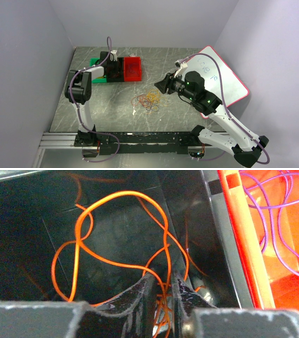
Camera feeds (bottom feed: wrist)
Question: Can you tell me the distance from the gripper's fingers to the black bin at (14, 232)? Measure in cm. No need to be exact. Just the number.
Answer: 10

